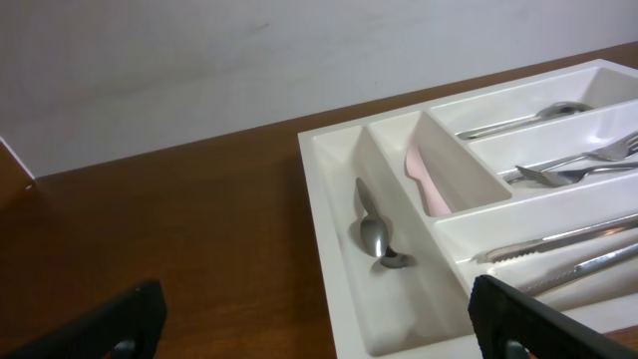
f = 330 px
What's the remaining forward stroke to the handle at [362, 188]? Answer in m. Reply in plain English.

Ignoring sideways offset, the handle at [362, 188] is ahead of the fingertips along the tool axis by 0.278 m.

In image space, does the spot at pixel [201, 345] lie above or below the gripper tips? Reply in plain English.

The spot at pixel [201, 345] appears below the gripper tips in the image.

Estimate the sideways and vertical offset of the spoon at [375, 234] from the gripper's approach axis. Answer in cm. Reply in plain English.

Aligning the claw with the spoon at [375, 234] in the end effector's frame takes 5.4 cm right and 11.4 cm down.

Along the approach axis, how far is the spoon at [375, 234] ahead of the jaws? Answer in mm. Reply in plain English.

The forward distance from the fingertips along the tool axis to the spoon at [375, 234] is 188 mm.

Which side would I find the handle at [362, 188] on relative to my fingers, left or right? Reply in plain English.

Relative to my fingers, the handle at [362, 188] is on my right.

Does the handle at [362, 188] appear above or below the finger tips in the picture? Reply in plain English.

The handle at [362, 188] appears above the finger tips in the picture.

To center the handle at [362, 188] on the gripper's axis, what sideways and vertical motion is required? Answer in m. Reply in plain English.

To center the handle at [362, 188] on the tool axis, the gripper moves 0.052 m right and 0.111 m down.

